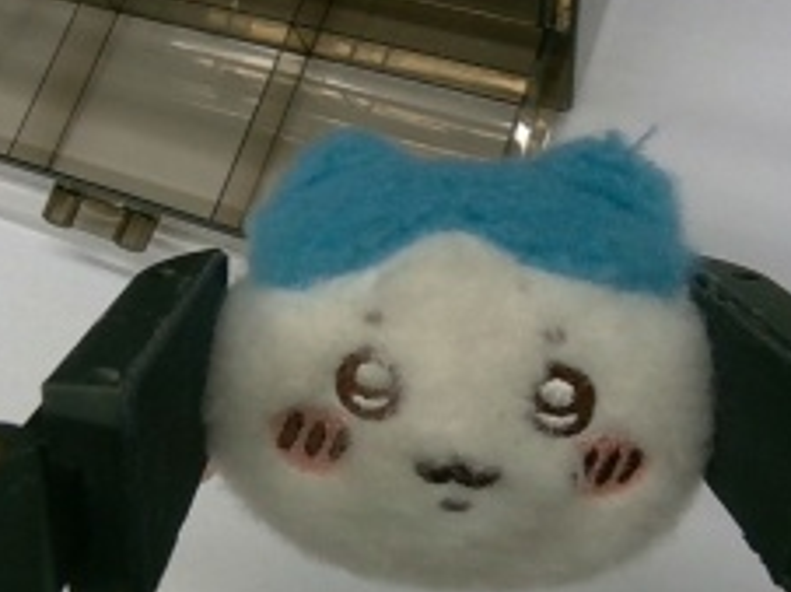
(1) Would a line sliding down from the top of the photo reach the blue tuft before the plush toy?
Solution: yes
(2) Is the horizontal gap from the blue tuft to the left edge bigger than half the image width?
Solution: yes
